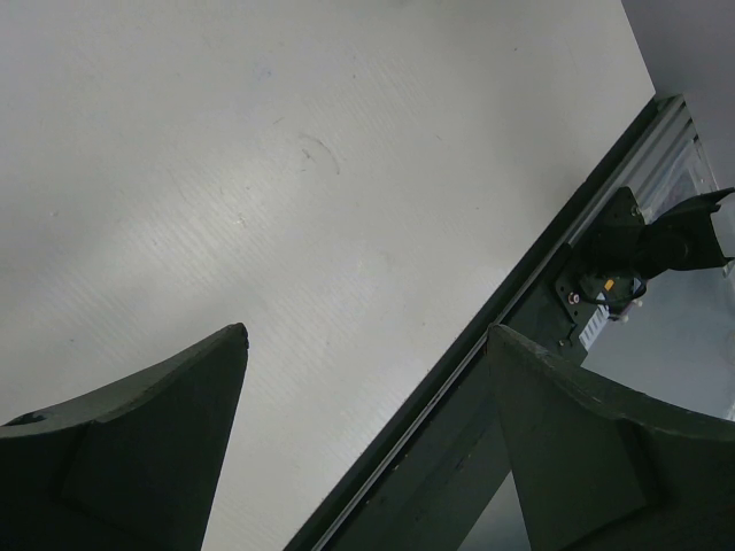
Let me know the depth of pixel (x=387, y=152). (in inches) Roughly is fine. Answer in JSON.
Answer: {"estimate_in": 16}
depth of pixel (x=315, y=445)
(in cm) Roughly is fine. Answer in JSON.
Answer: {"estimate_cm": 38}
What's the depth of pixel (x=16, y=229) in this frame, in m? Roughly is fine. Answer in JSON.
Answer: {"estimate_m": 0.28}
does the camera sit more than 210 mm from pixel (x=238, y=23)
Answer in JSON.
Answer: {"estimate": true}
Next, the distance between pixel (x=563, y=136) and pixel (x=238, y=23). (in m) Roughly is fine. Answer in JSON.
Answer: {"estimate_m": 0.38}
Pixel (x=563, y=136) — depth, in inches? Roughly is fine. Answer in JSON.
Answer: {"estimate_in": 21}
